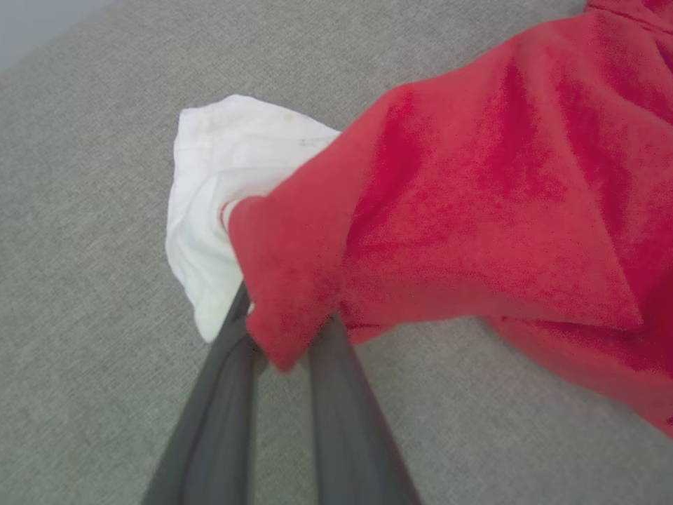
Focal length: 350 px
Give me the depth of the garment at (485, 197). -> 14cm
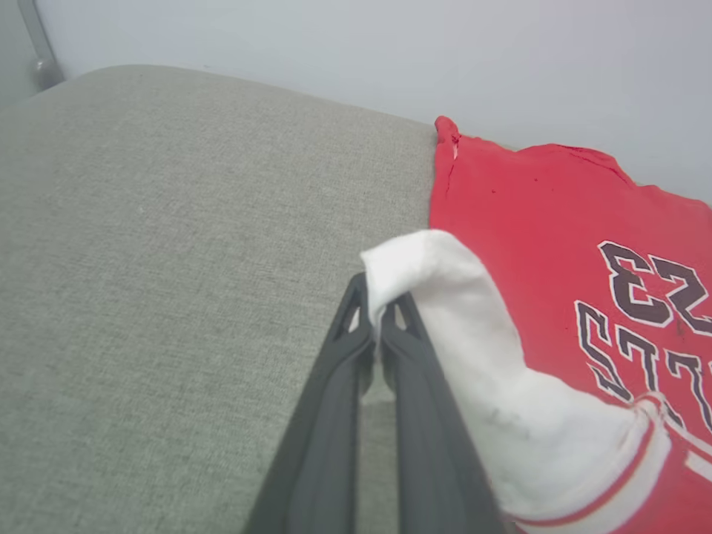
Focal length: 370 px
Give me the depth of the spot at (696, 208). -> 37cm
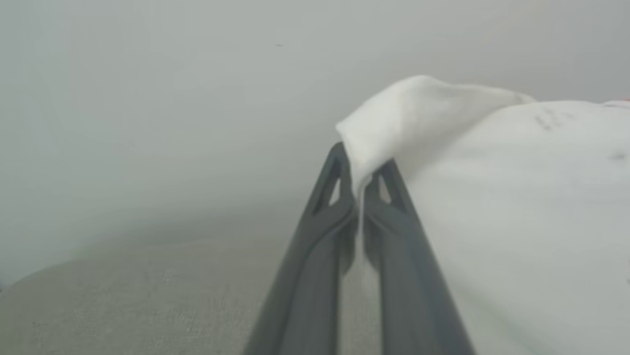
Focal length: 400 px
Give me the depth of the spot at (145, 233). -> 68cm
